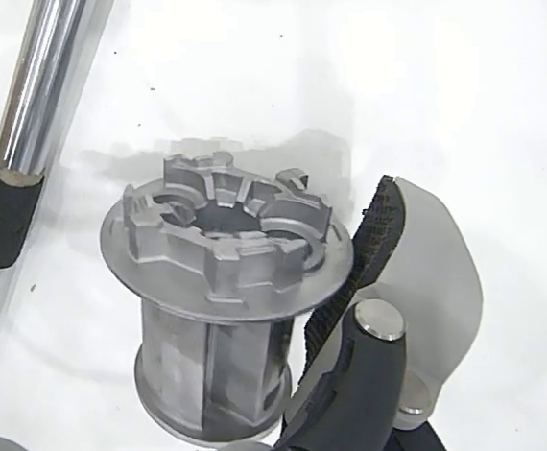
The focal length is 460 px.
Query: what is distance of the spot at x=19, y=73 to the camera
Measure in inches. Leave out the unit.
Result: 4.1
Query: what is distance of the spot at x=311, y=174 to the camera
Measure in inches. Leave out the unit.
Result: 5.5
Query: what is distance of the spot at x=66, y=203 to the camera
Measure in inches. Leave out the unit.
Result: 5.4
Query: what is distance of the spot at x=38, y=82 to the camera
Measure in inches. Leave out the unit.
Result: 4.2
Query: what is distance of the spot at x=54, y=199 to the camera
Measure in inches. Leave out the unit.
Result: 5.4
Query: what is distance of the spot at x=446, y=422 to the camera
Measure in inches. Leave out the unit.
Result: 7.4
